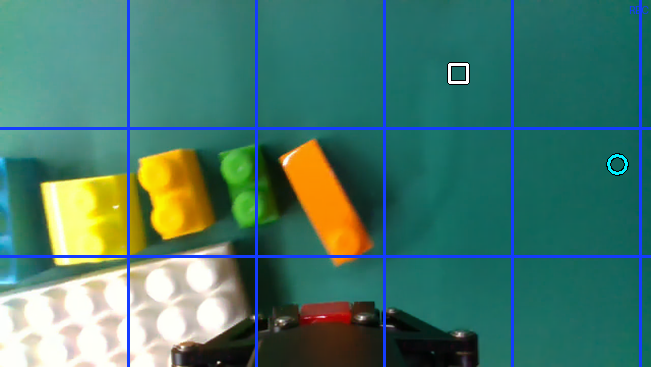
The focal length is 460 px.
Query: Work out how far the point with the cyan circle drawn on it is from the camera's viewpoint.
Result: 15.2 in
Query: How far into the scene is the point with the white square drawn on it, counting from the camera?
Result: 14.9 in
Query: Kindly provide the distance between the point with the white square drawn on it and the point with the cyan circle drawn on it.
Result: 6.1 in
